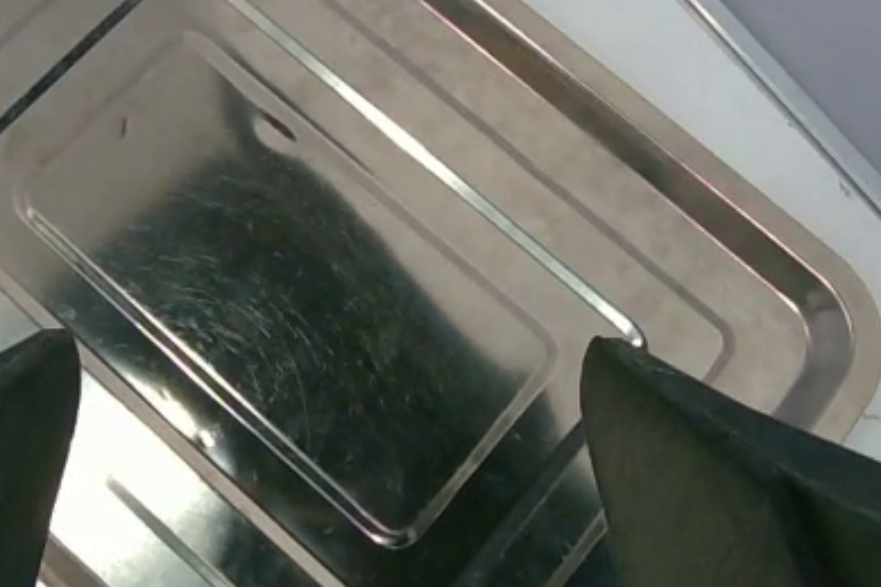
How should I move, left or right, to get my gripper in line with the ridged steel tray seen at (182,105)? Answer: left
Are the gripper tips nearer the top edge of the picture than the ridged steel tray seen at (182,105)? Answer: no
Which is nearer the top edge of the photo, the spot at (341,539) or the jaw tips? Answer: the jaw tips
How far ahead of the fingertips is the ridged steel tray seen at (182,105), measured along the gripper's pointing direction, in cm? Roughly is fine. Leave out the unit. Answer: 16
